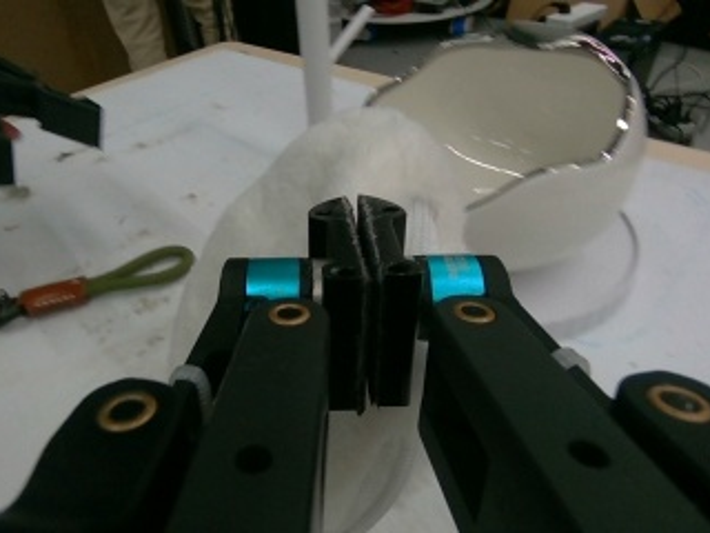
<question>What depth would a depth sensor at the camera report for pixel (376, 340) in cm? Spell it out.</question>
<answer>Nine centimetres</answer>
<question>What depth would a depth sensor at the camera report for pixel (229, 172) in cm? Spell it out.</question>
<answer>Thirty-nine centimetres</answer>
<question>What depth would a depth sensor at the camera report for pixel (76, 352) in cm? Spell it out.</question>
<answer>Twenty-five centimetres</answer>
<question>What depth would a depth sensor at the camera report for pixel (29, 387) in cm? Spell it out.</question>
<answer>Twenty-three centimetres</answer>
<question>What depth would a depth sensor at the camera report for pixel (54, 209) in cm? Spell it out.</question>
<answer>Thirty-six centimetres</answer>
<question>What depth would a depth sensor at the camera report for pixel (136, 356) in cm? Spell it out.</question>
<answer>Twenty-four centimetres</answer>
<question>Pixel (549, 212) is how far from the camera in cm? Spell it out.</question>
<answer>Twenty-one centimetres</answer>
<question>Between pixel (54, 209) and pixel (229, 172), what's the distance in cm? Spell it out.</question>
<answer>Fourteen centimetres</answer>
